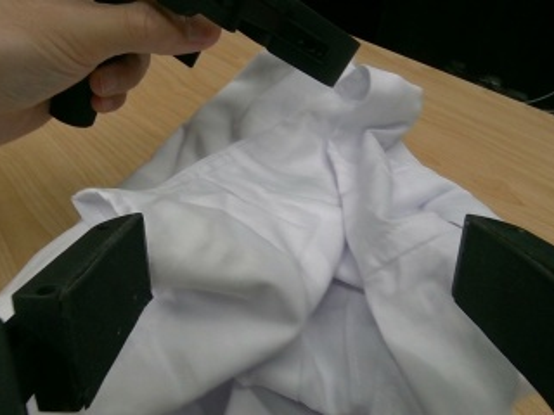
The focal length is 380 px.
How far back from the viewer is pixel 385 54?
48.2cm

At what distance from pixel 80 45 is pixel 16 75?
0.029 m

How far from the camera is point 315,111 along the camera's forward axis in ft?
0.701

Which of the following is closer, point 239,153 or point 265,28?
point 265,28

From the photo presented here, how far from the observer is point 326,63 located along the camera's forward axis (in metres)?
0.169

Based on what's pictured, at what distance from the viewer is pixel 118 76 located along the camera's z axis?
18.3cm

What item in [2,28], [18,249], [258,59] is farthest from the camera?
[258,59]

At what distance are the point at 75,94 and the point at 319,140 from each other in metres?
0.127

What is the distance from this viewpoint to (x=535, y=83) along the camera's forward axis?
5.759 ft

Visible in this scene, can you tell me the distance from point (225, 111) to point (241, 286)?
155 millimetres

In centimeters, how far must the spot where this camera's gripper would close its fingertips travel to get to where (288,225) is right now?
3.7

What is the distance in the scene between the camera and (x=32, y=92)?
0.519ft

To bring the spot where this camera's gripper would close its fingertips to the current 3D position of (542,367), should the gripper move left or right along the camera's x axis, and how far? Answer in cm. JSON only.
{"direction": "right", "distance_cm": 4.3}

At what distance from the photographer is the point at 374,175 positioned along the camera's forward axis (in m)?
0.179

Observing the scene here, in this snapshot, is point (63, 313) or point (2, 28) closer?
point (63, 313)

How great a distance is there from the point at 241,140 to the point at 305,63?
0.189 feet

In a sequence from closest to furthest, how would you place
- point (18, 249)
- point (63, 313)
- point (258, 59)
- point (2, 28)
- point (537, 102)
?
point (63, 313) < point (2, 28) < point (18, 249) < point (258, 59) < point (537, 102)

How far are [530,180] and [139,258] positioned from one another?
331 mm

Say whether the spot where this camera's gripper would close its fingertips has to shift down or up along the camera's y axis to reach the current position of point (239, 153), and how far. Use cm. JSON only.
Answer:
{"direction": "up", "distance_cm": 3.5}

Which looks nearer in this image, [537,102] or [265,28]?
[265,28]

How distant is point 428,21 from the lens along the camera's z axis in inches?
56.85

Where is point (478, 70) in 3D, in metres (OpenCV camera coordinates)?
(1.024, -0.700, 1.926)

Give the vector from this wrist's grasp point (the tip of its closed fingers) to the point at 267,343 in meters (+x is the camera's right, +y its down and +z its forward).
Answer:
(-0.009, 0.038, 0.010)

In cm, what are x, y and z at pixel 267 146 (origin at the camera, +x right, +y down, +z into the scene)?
(-0.5, -3.3, 20.1)

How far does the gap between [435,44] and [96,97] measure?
1.794m

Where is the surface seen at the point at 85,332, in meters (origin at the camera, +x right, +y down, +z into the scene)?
(-0.034, 0.022, 0.065)

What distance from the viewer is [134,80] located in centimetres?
19.1
